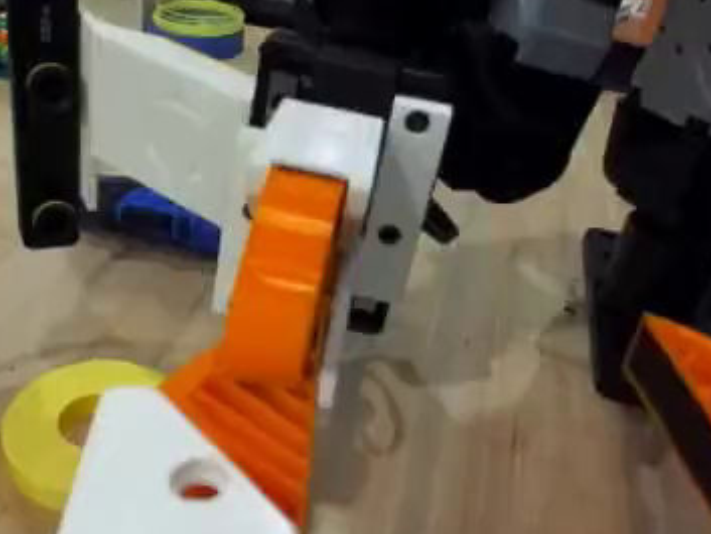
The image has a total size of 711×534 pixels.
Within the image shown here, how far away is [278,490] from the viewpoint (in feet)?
0.45

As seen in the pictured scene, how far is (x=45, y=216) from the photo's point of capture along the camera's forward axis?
13.49 inches

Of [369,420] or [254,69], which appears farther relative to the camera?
[254,69]

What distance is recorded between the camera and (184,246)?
498 millimetres

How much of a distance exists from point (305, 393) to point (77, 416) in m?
0.23

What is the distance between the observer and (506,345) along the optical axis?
46.8 centimetres

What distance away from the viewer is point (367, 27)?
316 mm

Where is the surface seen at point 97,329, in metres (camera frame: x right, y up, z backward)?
(-0.154, -0.037, -0.425)

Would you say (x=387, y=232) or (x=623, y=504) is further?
(x=623, y=504)

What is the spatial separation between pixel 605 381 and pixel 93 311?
0.31 m

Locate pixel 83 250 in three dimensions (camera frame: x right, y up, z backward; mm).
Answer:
(-187, 11, -492)

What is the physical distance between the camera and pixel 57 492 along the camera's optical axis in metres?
0.31

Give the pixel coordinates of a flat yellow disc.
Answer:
(73, 436)

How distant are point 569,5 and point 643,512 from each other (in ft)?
0.80

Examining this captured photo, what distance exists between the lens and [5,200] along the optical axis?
0.53 m

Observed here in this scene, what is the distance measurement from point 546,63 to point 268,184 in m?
0.19

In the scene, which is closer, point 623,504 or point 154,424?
point 154,424

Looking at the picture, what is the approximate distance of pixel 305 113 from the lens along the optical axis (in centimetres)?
22.3
